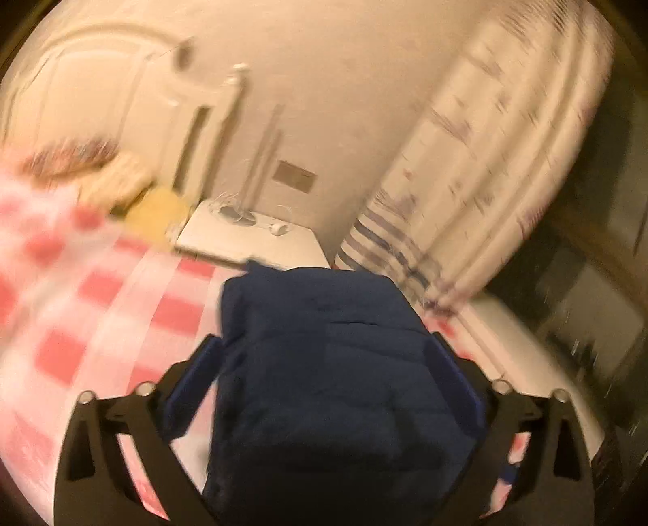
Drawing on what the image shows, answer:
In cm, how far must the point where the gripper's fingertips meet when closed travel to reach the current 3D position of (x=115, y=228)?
38.7

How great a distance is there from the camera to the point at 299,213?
1.101 meters

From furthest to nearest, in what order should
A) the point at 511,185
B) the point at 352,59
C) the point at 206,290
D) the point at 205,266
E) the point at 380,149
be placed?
the point at 380,149 > the point at 352,59 > the point at 511,185 > the point at 205,266 > the point at 206,290

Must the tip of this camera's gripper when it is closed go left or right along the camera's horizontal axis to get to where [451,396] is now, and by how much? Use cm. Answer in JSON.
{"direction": "right", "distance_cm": 5.0}

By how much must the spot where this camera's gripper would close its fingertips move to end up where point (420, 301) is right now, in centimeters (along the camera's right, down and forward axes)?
(25.3, 5.7, 47.8)

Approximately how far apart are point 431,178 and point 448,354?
85.0 centimetres

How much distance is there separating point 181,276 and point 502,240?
645 mm

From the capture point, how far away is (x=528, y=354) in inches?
20.00

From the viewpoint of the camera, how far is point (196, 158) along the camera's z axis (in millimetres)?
813

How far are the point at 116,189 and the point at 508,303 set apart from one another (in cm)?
150.9

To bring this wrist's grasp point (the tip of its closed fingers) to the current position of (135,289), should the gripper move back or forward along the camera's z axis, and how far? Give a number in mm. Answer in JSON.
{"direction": "forward", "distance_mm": 115}

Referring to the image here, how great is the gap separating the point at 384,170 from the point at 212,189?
76.9 centimetres

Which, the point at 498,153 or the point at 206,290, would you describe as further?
the point at 498,153

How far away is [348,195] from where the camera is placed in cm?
111.0

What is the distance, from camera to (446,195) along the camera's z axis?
2.396 feet

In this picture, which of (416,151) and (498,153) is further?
(416,151)

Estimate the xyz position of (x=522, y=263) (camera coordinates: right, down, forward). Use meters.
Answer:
(0.838, -0.010, 0.804)

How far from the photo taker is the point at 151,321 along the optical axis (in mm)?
226

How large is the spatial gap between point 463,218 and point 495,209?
0.158 metres

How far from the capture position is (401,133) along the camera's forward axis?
38.89 inches

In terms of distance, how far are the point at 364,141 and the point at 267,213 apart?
1.746 ft

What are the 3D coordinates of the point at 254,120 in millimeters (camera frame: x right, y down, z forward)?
(-268, -568, 837)

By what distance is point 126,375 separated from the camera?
16.1 cm

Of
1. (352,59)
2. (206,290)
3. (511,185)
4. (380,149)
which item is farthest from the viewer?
(380,149)

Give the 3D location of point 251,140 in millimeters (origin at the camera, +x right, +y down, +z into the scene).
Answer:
(-281, -496, 880)

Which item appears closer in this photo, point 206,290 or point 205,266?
point 206,290

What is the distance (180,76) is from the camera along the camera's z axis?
626 millimetres
